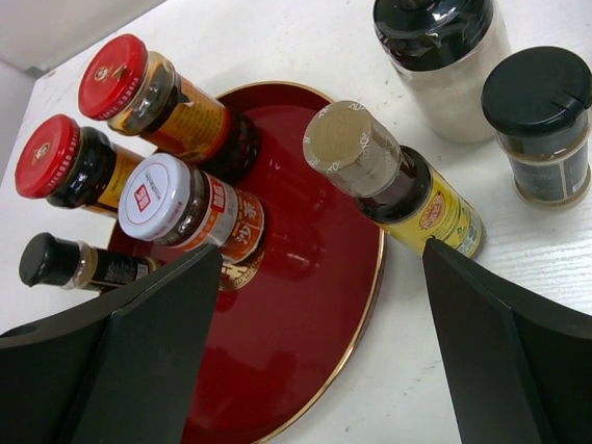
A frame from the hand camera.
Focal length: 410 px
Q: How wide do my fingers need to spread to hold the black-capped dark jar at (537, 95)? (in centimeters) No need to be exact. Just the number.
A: 4
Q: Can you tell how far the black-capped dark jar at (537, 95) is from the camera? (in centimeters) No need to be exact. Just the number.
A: 16
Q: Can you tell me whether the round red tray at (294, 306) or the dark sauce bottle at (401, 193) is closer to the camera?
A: dark sauce bottle
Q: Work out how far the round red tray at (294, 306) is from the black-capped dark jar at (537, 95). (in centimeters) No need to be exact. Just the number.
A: 22
